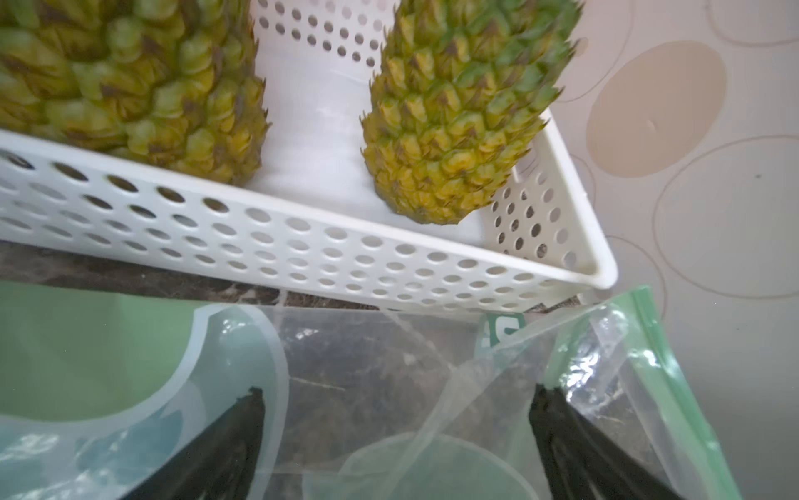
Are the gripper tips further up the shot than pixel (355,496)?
yes
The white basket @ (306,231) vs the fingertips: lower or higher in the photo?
higher
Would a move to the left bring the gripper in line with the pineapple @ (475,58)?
no
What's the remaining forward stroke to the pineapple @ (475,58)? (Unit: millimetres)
83 mm
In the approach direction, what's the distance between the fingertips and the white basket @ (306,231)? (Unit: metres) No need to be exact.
0.04 m
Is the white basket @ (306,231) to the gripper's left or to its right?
left
